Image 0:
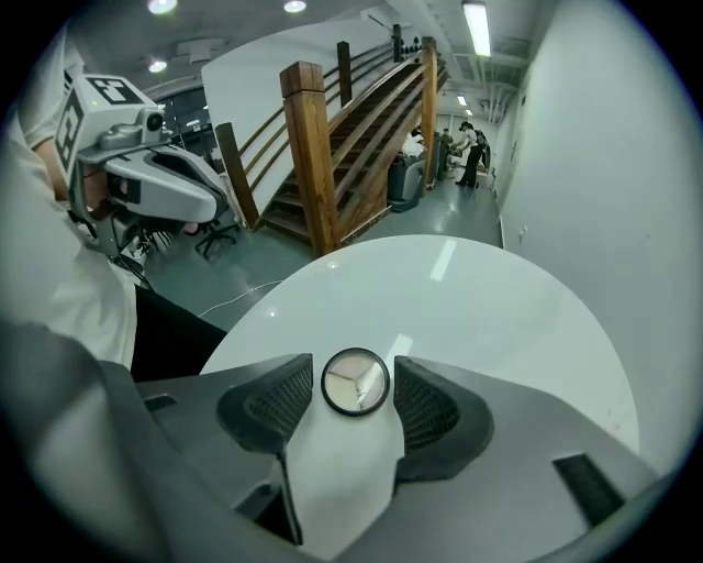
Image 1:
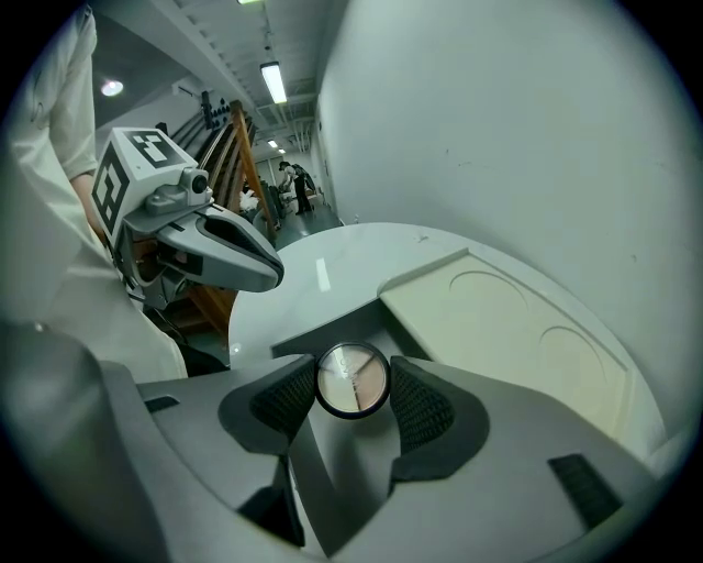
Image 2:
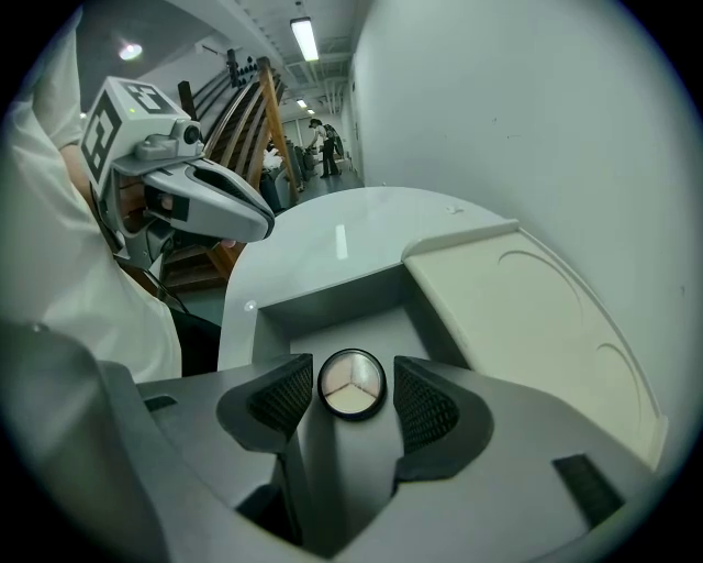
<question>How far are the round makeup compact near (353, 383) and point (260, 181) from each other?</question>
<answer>Approximately 2.302 metres</answer>
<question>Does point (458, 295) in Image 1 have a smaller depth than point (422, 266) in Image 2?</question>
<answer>No</answer>
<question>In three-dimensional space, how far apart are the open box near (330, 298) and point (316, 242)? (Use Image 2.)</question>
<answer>Approximately 0.179 metres</answer>
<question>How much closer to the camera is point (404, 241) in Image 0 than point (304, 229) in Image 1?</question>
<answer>2.725 metres</answer>
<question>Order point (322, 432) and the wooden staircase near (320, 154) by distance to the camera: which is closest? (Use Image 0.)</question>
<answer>Point (322, 432)</answer>
